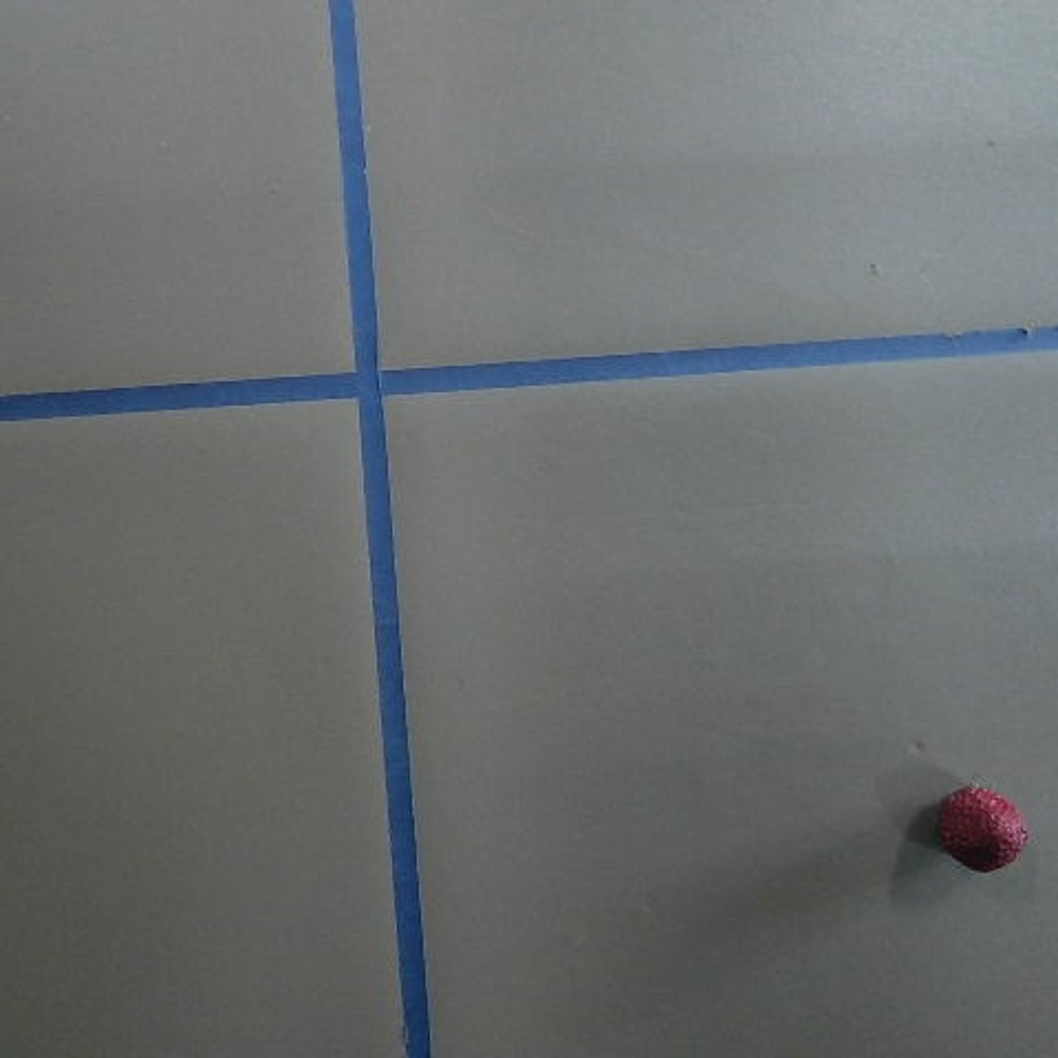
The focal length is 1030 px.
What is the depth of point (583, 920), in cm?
39.8
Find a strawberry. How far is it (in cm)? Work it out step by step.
Pixel: (981, 825)
Edge pixels: (958, 861), (1001, 797)
Size in the image = sqrt((1001 - 958)^2 + (861 - 797)^2) = 77 px
True size ≈ 2.9 cm
Depth = focal length * true size / size in the image = 1030 * 2.9 / 77 = 38.8 cm
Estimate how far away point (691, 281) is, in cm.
40.7
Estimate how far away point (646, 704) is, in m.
0.401
